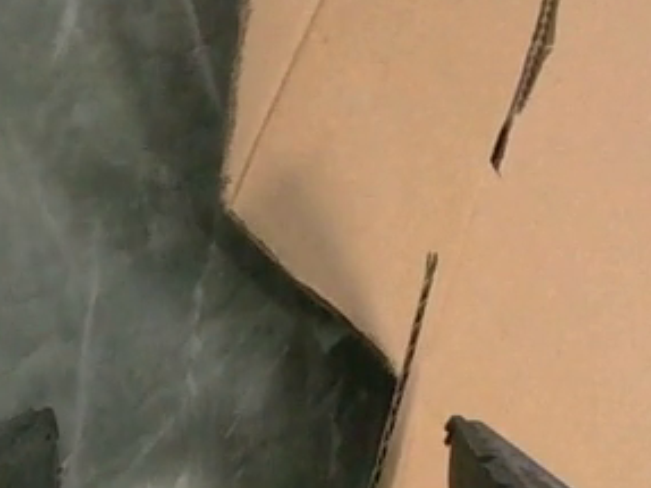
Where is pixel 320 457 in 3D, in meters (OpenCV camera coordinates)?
(-0.001, 0.046, 0.207)

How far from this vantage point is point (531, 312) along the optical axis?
0.260 metres

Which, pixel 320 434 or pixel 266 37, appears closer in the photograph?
pixel 266 37

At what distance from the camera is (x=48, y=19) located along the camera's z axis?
0.513 ft

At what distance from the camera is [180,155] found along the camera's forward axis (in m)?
0.178

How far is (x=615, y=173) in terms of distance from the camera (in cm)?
31.0

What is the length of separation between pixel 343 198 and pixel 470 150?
0.175 ft

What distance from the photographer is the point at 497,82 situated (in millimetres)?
241

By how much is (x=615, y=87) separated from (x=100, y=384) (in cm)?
20.6

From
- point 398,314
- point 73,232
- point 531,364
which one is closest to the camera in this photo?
point 73,232

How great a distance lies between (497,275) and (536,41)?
63 millimetres

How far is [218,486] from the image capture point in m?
0.182

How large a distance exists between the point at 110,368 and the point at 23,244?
0.027 metres

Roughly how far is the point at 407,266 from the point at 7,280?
8.7 centimetres

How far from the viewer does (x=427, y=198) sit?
0.213 metres

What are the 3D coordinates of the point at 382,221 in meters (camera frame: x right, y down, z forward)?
(0.011, -0.004, 0.198)

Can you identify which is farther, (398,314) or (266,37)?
(398,314)

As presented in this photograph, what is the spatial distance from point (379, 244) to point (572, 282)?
4.21 inches

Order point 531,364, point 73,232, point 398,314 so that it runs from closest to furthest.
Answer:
1. point 73,232
2. point 398,314
3. point 531,364

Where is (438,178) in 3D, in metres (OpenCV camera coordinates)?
(0.025, -0.014, 0.217)

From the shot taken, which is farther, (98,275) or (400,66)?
(400,66)

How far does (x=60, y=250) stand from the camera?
15.6cm

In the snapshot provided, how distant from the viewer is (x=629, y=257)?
0.322 metres
